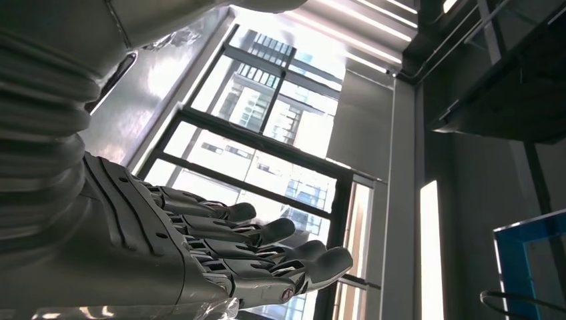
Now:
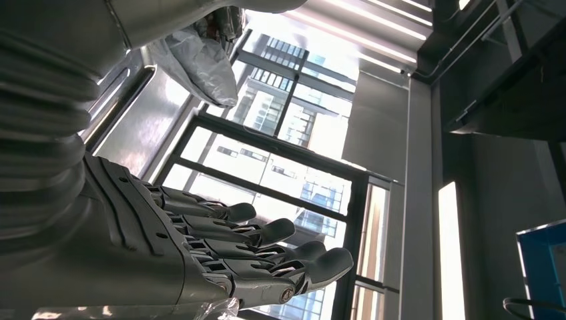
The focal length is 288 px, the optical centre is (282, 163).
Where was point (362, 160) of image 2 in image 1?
[346, 158]
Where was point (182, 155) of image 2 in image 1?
[165, 150]
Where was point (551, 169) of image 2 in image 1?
[526, 169]
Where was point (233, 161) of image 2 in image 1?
[218, 157]
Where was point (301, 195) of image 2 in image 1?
[286, 193]
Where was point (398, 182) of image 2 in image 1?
[381, 180]
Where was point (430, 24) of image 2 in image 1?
[416, 26]
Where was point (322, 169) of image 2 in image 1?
[307, 167]
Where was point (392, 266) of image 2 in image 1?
[374, 263]
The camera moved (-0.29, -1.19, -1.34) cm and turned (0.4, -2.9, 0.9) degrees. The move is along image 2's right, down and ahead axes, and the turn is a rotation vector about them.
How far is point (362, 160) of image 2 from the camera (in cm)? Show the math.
Same point in image 1: (346, 158)
Lens distortion: small
Corrected for the turn = (346, 158) rotated by (-0.4, 2.9, -0.9) degrees = (361, 159)
Parallax in x = 361 - 362 = -1 px, too small to triangulate
Depth by eye ≈ 412.1 cm
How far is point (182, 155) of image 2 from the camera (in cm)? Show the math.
Same point in image 1: (165, 150)
Lens distortion: small
Corrected for the turn = (165, 150) rotated by (-0.4, 2.9, -0.9) degrees = (182, 154)
Parallax in y = 154 - 155 = -1 px, too small to triangulate
Depth by eye ≈ 366.7 cm
